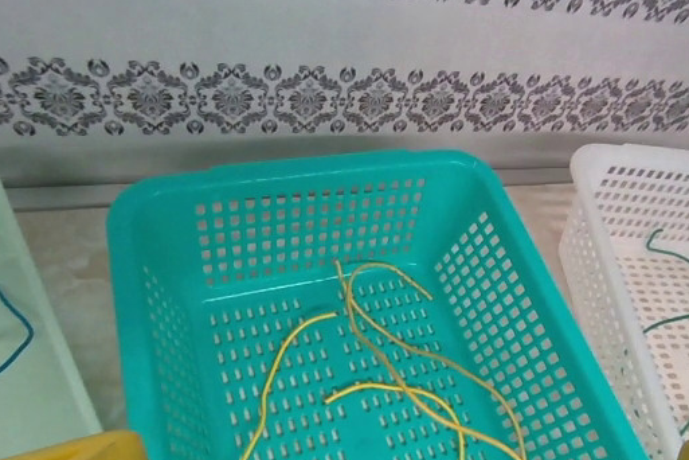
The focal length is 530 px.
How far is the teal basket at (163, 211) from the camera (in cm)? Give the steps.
Real size ≈ 27.0 cm
Edge pixels: (124, 369), (601, 369)
Apparent size = 601 − 124 = 477 px
Depth = focal length × real size / apparent size = 530 × 27.0 / 477 = 30.0 cm
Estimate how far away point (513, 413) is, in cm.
37.9
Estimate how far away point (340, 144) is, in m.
0.495
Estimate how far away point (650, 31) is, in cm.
47.9
